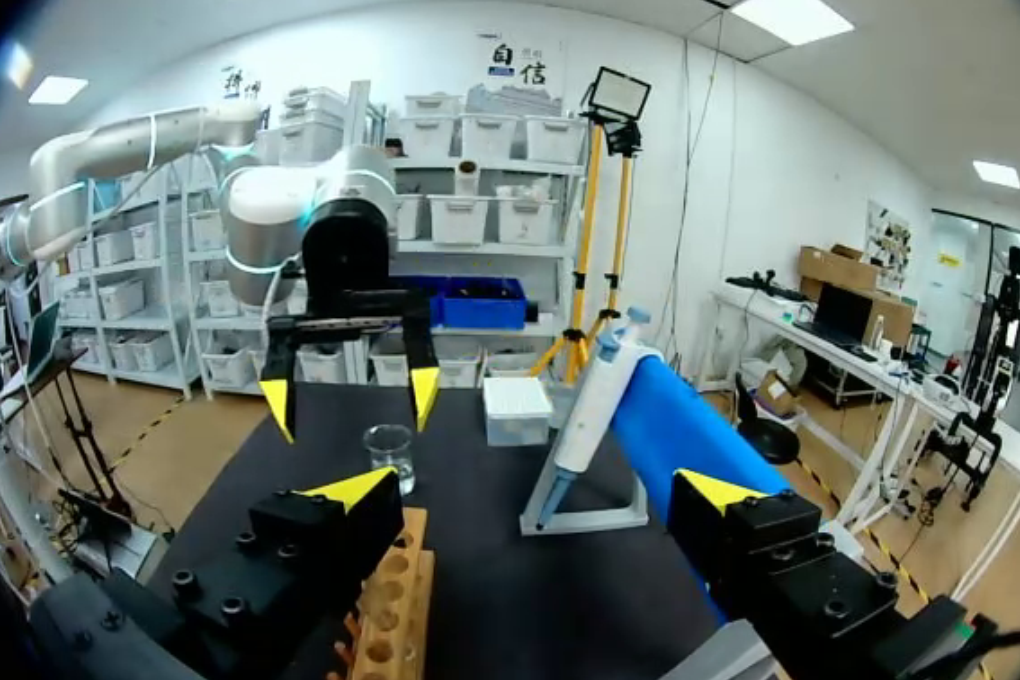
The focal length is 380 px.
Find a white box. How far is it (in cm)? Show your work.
Location: (515, 402)
Edge pixels: (484, 411), (553, 411)
Size in pixels = 553 − 484 = 69 px
Actual size ≈ 10.8 cm
Distance = focal length × actual size / size in pixels = 380 × 10.8 / 69 = 59.5 cm
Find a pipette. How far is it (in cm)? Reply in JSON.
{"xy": [583, 414], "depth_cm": 29.1}
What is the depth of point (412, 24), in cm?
172.2
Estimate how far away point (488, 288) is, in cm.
221.2
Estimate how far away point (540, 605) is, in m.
0.325
